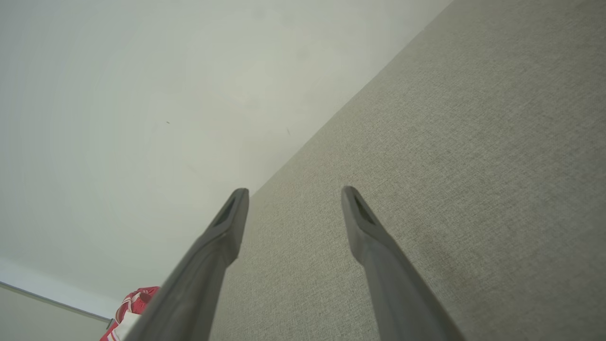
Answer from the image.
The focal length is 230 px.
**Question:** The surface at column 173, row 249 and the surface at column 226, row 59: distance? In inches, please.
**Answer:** Roughly 27.7 in in a straight line.

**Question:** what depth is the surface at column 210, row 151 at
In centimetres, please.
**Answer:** Depth: 64.4 cm.

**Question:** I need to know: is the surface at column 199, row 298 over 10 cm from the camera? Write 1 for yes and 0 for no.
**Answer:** 0

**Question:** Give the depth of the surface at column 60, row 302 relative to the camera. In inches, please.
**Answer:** Maybe 35.7 in.

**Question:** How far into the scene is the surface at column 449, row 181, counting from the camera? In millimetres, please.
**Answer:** Close to 176 mm.

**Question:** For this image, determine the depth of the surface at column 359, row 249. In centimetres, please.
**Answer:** Approximately 8.5 cm.

